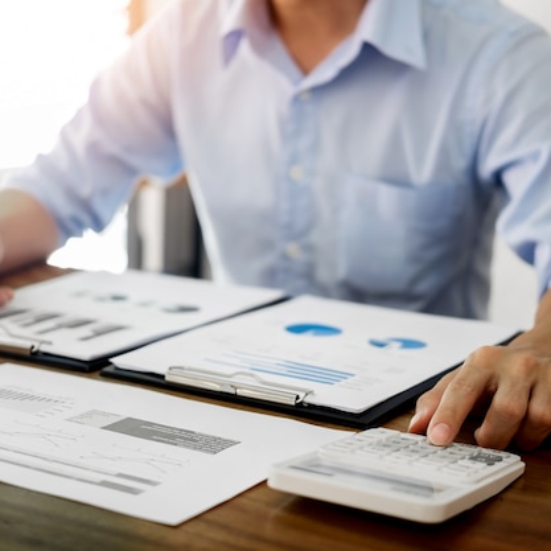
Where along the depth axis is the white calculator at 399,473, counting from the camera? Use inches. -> 41.7 inches.
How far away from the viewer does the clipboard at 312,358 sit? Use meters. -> 1.335 meters.
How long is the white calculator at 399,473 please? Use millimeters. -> 159 millimeters.
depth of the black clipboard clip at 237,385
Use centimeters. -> 125.3 centimeters.
